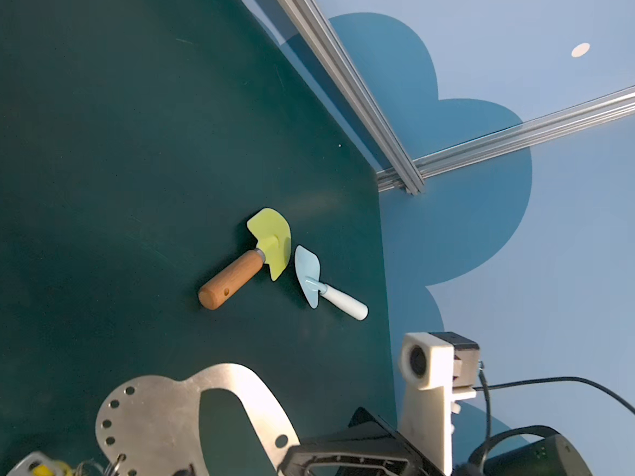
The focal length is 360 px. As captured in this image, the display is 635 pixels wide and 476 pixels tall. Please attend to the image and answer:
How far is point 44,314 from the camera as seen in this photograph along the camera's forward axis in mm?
222

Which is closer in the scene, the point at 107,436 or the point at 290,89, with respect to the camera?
the point at 107,436

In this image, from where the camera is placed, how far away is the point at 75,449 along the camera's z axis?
0.22m

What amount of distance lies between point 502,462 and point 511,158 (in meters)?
0.66

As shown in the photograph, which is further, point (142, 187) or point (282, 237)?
point (282, 237)

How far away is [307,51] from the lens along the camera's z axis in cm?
57.0

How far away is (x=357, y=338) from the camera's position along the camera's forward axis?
59.8 centimetres

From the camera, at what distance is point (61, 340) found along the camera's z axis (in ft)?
0.74

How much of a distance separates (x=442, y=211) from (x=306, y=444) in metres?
0.69

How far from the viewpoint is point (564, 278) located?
66.3cm

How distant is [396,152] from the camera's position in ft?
2.37

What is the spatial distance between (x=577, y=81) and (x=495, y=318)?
42.2 cm

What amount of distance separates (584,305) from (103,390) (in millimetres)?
739

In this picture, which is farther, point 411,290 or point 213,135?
point 411,290

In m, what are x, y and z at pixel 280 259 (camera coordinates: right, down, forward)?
(-0.044, 0.027, 0.431)

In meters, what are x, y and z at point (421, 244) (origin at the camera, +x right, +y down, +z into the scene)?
(0.232, 0.020, 0.813)

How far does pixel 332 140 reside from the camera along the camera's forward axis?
0.66 m
